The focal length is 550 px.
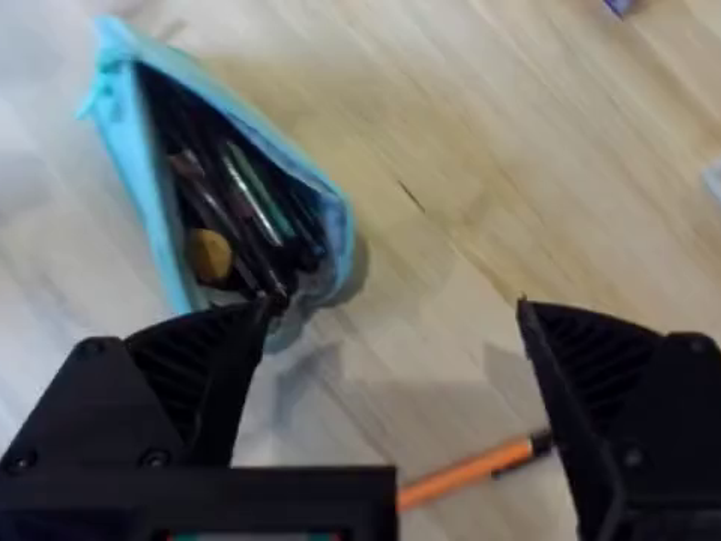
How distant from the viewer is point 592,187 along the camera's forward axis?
401 millimetres

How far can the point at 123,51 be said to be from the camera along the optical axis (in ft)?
1.01

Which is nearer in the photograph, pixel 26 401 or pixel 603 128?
pixel 26 401

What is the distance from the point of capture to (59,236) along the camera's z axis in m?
0.39

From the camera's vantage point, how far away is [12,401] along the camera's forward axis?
0.37 meters

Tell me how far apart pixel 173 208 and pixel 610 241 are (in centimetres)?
30.0

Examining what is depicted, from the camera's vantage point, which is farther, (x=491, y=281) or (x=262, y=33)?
(x=262, y=33)

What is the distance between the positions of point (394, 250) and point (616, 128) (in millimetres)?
197

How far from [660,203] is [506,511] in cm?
24.8

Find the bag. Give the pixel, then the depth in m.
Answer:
(226, 212), 0.356 m

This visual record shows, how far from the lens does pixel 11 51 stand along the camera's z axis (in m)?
0.41

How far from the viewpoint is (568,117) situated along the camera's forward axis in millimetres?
410

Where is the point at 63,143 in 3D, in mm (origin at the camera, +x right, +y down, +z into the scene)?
(-211, -91, 401)

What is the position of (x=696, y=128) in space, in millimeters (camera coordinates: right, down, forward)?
(260, -110, 410)

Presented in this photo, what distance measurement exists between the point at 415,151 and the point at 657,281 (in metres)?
0.20

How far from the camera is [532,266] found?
39.0 cm

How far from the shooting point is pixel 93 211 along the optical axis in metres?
0.39
